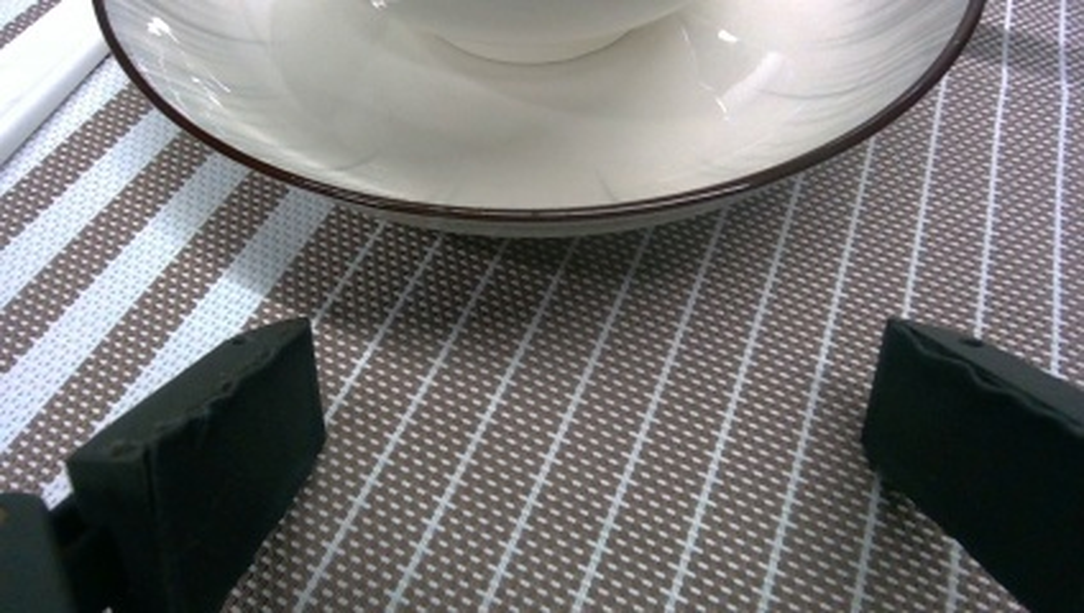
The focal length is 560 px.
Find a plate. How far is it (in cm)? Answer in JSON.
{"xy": [614, 139], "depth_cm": 11.6}
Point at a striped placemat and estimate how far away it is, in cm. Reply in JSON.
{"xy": [596, 389], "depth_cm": 9.9}
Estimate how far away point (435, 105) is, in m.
0.128
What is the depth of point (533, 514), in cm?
8.9
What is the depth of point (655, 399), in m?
0.098
